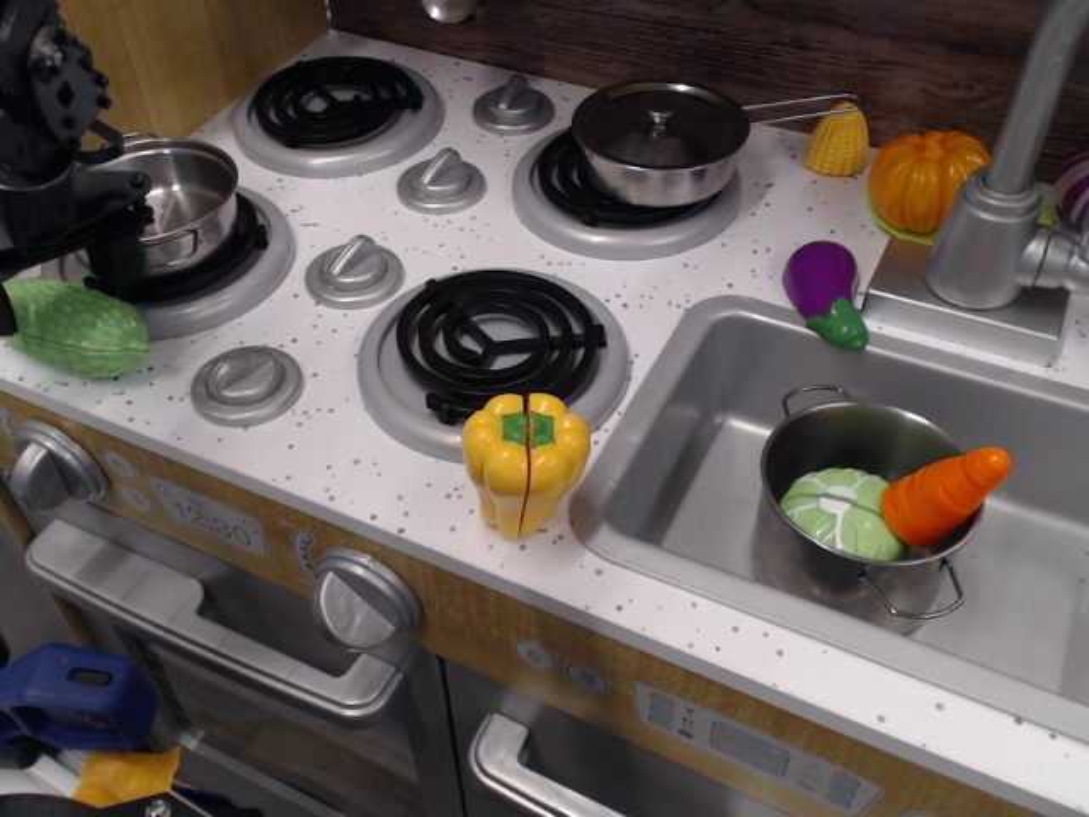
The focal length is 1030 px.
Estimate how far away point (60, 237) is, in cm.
43.7
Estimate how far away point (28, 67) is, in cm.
33.8
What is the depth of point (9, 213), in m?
0.41
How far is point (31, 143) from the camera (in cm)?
37.6
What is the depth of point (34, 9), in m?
0.33
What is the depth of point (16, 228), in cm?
41.8
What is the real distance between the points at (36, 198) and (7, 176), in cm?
2.0
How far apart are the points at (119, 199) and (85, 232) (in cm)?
2.4
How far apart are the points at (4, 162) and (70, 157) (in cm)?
2.4
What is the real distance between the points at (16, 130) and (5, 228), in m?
0.06
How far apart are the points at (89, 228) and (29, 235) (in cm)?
3.7
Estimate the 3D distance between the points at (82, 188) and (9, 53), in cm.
12.5
